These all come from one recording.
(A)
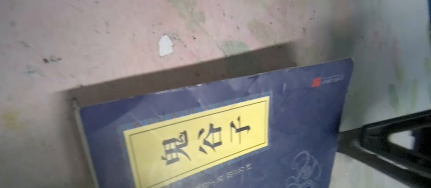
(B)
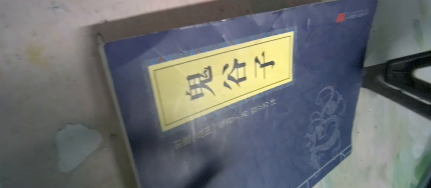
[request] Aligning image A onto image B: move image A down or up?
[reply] up
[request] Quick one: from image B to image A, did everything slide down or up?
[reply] down
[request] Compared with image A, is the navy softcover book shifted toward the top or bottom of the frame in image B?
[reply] top
